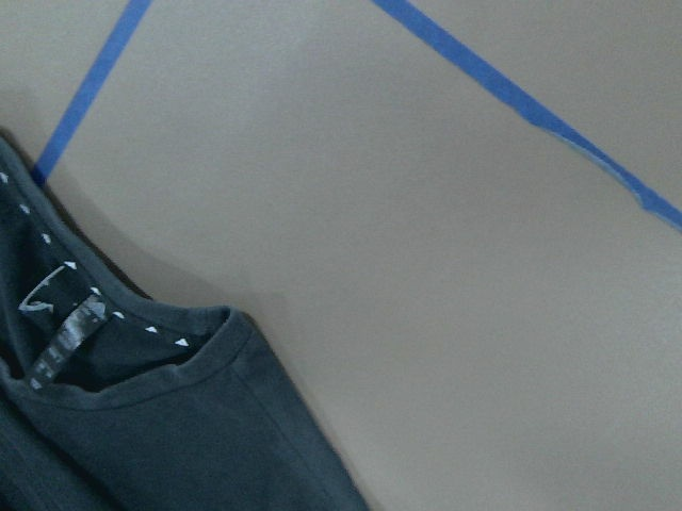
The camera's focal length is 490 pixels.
### What's the camera depth reading for the spot at (x=548, y=63)? [mm] Use a full sentence.
The camera's distance to the spot at (x=548, y=63) comes out to 229 mm.

### Compute the depth of the spot at (x=358, y=329) in camera coordinates. [mm] Use a full sentence.
The range from the camera to the spot at (x=358, y=329) is 257 mm.

### Check: the spot at (x=242, y=306) nearer than 200 mm to camera?
no

### How far would I have to move to get from the spot at (x=242, y=306) to the spot at (x=358, y=329) in a straight line? [mm] Use a full sentence.
Between the spot at (x=242, y=306) and the spot at (x=358, y=329), the distance is 63 mm.

